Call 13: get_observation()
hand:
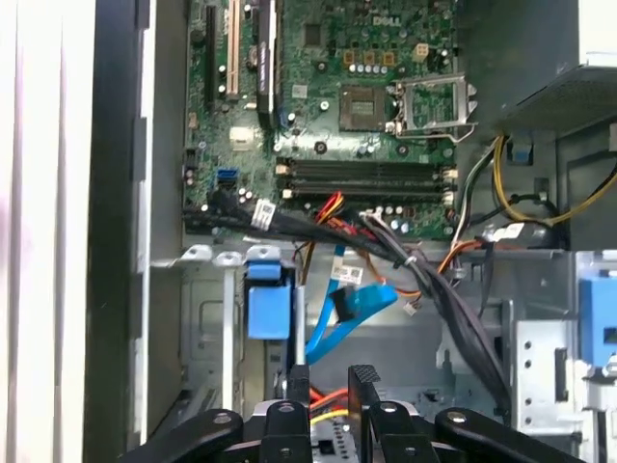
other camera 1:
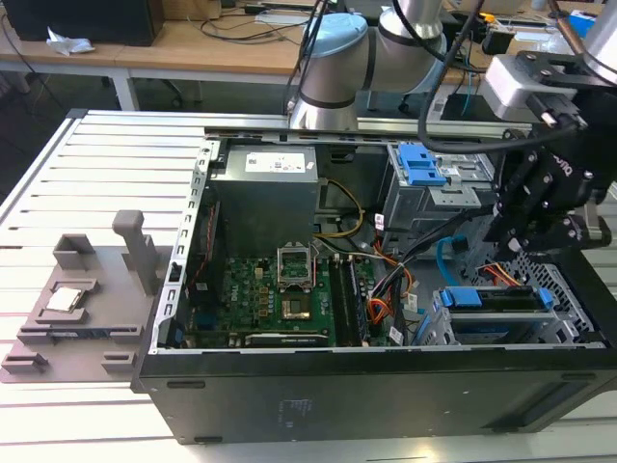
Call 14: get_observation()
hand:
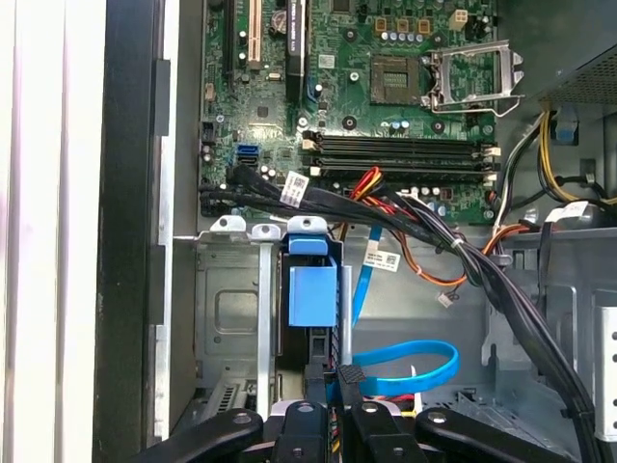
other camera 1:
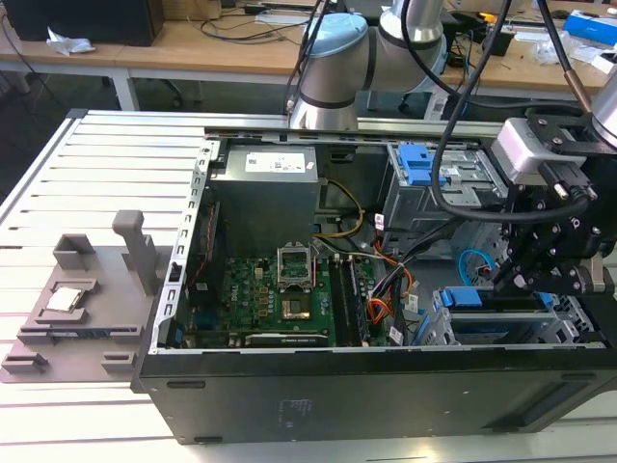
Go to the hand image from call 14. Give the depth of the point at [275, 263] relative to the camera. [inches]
Depth: 6.8 in.
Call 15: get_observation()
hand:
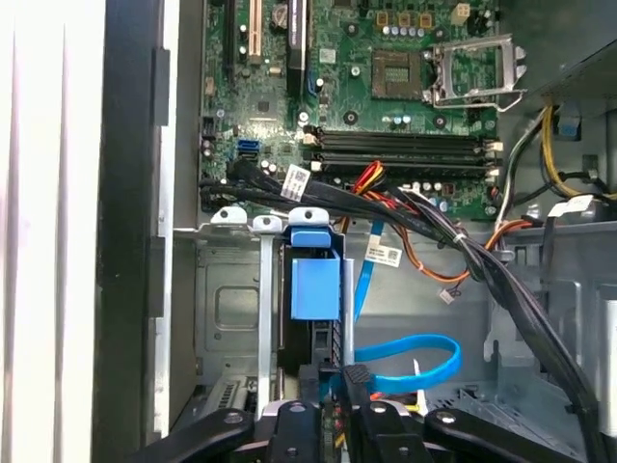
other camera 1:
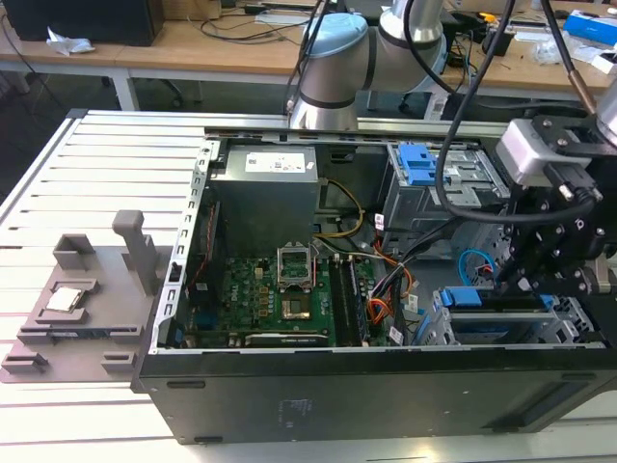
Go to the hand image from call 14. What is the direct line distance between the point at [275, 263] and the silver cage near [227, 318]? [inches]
Approximately 6.3 in.
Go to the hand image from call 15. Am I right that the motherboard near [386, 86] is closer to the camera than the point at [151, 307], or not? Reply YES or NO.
NO
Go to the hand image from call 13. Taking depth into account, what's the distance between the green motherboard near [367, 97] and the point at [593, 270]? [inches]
Roughly 9.0 in in a straight line.
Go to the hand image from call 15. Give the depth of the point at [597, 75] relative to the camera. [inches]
About 10.1 in.
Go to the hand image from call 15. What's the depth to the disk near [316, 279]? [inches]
The depth is 6.5 in.
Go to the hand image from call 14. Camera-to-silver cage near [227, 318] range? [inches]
Approximately 12.4 in.
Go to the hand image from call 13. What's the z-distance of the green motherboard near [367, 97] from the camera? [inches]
About 13.7 in from the camera.
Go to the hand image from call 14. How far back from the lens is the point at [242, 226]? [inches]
It's 6.5 in away.
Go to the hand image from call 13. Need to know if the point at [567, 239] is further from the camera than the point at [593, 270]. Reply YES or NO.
YES
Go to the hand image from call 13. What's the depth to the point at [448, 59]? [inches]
That's 13.9 in.
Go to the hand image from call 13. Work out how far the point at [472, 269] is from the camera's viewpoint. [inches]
It's roughly 12.5 in from the lens.
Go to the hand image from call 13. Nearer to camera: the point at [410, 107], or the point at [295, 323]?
The point at [295, 323] is nearer.
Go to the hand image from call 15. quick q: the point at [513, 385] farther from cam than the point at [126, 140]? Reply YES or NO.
YES
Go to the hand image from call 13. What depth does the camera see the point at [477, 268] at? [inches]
Close to 12.3 in.
